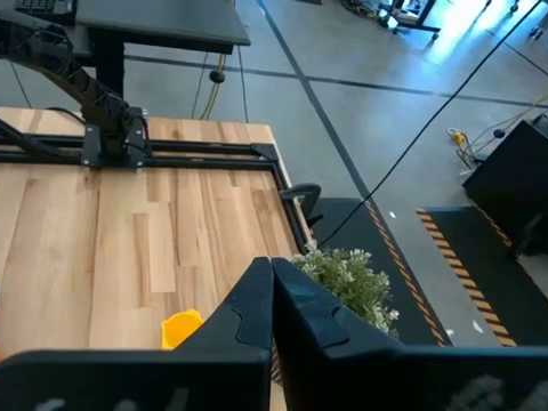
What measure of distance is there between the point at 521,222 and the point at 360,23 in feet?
10.83

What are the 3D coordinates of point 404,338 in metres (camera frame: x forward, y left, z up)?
(1.735, -0.588, -0.604)

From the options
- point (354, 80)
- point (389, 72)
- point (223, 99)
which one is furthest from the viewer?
point (389, 72)

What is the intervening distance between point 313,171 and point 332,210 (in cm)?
33.9

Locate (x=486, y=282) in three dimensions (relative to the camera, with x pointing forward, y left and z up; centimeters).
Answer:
(213.5, -115.9, -42.2)

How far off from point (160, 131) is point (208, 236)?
12.89 inches

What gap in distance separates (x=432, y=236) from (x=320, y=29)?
9.571 ft

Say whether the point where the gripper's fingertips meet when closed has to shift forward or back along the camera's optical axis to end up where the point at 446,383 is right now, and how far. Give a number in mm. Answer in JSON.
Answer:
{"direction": "back", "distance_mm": 72}

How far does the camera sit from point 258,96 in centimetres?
285.7

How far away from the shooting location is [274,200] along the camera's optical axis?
847 millimetres

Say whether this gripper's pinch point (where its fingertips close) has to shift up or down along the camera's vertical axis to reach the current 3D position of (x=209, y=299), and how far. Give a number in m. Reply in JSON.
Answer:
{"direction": "down", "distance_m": 0.144}

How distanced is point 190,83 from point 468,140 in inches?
92.03

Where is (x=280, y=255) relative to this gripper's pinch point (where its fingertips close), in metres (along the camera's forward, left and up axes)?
(0.637, -0.011, -0.080)

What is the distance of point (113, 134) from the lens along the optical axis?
71.7 cm

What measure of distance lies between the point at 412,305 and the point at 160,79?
218.5cm

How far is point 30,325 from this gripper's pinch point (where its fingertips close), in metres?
0.57

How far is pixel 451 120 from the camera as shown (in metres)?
3.44

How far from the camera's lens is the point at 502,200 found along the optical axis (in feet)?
8.11

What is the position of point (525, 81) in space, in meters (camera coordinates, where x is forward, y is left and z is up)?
(4.660, -2.959, 1.466)

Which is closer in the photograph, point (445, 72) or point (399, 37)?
point (445, 72)

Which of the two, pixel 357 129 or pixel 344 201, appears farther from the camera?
pixel 357 129

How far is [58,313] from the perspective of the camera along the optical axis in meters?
0.54

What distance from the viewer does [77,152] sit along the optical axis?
2.451 feet

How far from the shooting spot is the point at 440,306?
6.312ft

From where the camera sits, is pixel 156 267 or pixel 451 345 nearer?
pixel 156 267

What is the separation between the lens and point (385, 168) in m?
2.64

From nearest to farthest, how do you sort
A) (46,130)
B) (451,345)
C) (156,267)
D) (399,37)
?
1. (156,267)
2. (46,130)
3. (451,345)
4. (399,37)
